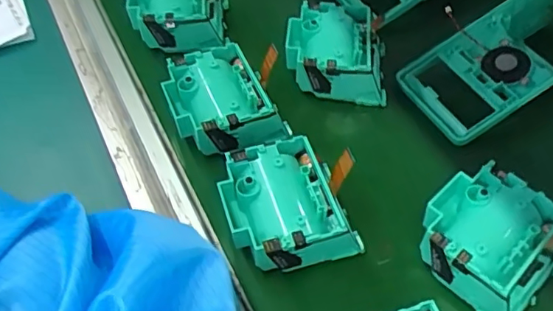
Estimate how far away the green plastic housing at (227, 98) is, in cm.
39.5
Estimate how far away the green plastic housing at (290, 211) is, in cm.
34.5
